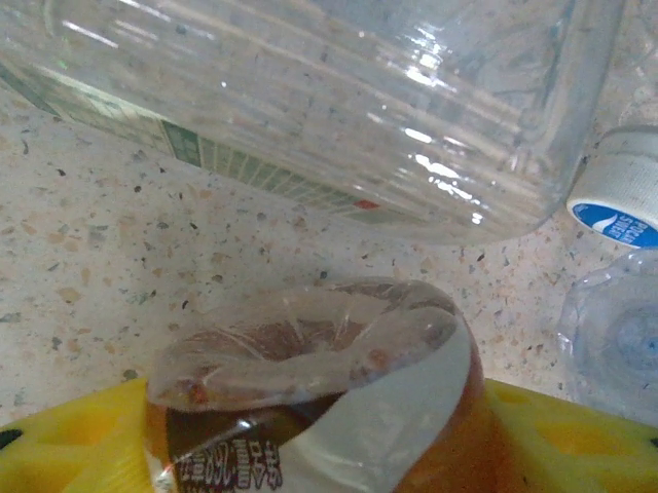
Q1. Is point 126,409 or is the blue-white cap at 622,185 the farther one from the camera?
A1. The blue-white cap at 622,185

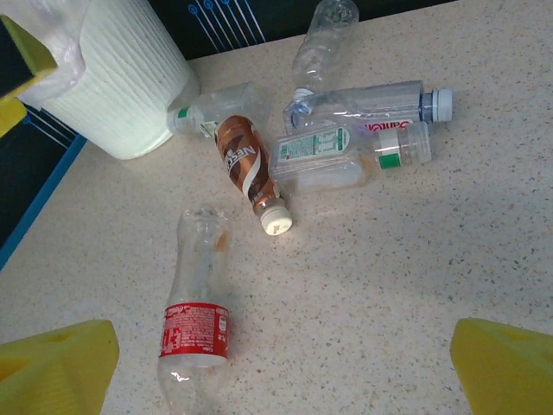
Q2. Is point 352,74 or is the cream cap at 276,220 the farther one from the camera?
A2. Point 352,74

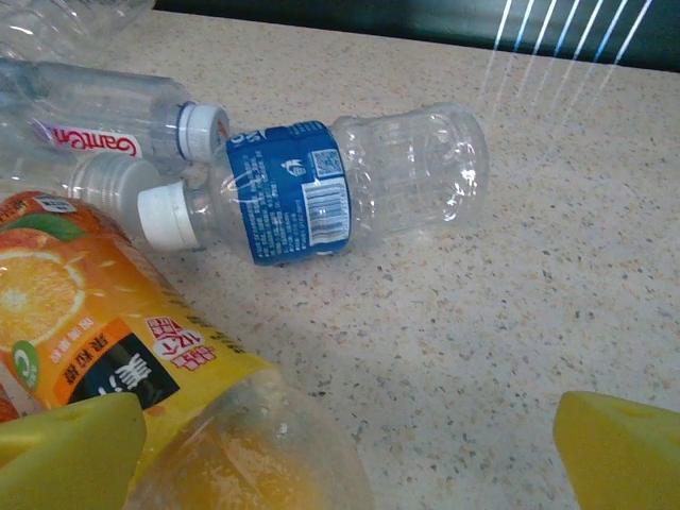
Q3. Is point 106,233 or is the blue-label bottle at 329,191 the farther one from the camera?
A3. The blue-label bottle at 329,191

